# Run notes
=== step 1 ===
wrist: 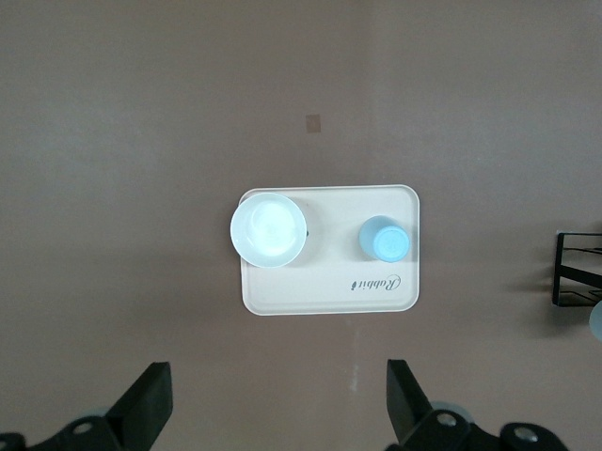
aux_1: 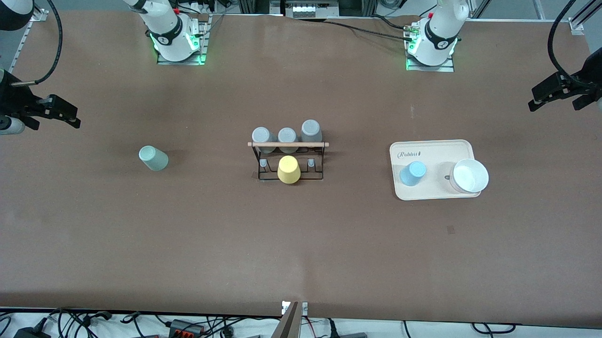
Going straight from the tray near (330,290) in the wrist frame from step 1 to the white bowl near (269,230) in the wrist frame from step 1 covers 151 mm.
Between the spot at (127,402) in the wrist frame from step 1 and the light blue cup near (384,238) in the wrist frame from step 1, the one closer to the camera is the spot at (127,402) in the wrist frame from step 1.
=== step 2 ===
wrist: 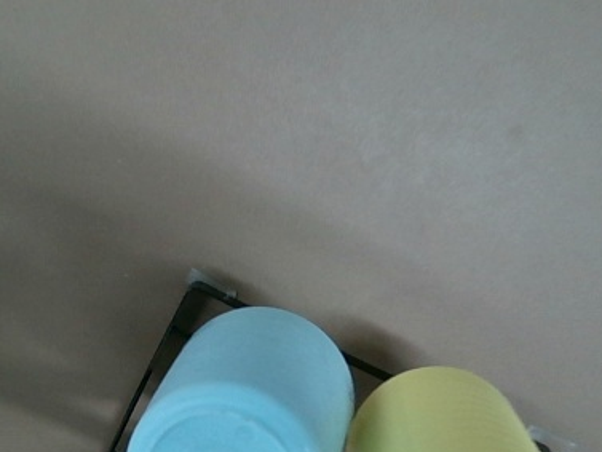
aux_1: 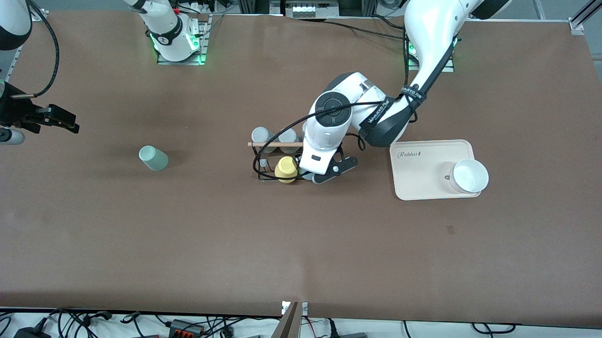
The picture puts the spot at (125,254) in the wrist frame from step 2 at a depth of 318 mm.
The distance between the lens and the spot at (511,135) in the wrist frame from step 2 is 327 mm.
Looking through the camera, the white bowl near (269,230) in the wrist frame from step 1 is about 608 mm away.
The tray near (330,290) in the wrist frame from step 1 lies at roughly 638 mm from the camera.
